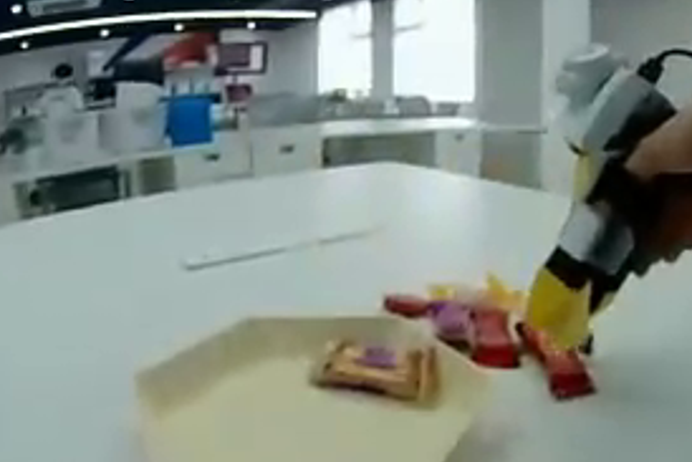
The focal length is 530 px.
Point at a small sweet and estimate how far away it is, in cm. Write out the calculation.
Location: (390, 372)
Edge pixels: (317, 368), (435, 375)
Span in pixels = √((435 − 317)² + (375 − 368)²) = 118 px
Actual span ≈ 8.0 cm
Distance from the camera = focal length × actual span / span in pixels = 530 × 8.0 / 118 = 35.9 cm
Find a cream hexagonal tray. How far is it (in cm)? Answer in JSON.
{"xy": [243, 435], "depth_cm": 29.9}
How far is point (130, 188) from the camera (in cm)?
295.6
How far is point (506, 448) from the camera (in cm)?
29.7
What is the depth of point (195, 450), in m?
0.28
